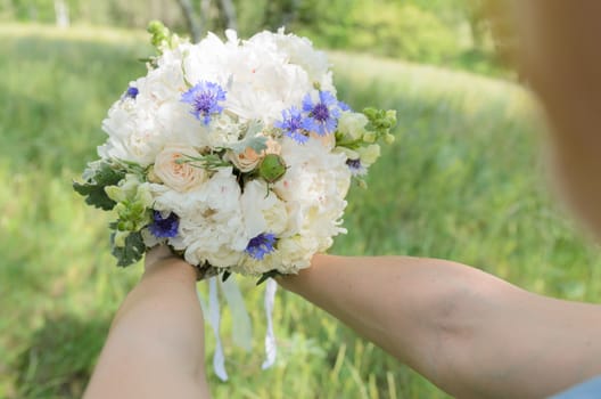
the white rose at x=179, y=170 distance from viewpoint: 93.3 centimeters.
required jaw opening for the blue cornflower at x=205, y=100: 3.6 centimeters.
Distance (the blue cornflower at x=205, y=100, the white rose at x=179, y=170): 7.0 centimeters.
